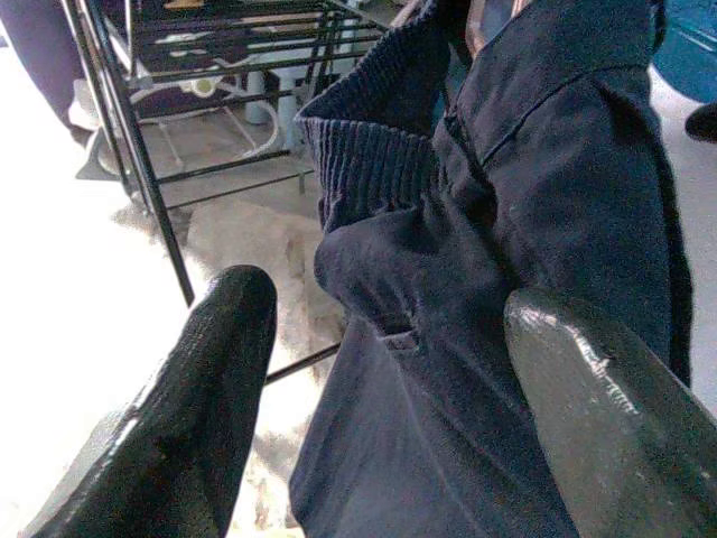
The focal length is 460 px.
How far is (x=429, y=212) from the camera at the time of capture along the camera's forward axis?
0.158 meters

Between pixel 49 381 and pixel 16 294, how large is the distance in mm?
232

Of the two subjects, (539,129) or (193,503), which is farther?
(539,129)

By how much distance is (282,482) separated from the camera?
0.729 meters

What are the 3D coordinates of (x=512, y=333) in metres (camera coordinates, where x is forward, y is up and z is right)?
(0.100, -0.014, 0.033)

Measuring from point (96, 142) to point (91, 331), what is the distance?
490 millimetres

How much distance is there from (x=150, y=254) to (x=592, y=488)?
105.9cm

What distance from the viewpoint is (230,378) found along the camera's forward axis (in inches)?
2.71

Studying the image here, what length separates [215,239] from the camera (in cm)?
105.1

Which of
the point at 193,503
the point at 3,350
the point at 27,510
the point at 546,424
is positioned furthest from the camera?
the point at 3,350

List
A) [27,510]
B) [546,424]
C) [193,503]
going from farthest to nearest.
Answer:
[27,510]
[546,424]
[193,503]

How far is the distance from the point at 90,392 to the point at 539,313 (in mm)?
916

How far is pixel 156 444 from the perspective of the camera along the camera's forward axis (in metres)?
0.056

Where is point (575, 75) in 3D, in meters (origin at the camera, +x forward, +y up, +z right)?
(0.131, 0.056, 0.061)

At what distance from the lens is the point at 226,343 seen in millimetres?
70

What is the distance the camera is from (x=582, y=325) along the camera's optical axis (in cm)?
7.5

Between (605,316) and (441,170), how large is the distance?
10.0 cm

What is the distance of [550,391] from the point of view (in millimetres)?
83

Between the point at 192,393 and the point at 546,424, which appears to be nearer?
the point at 192,393

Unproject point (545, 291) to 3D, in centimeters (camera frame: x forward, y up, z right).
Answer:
(9.1, -0.4, 3.7)

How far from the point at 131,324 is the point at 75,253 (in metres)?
0.241

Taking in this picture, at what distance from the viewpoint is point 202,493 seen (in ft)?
0.204

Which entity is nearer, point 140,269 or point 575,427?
point 575,427
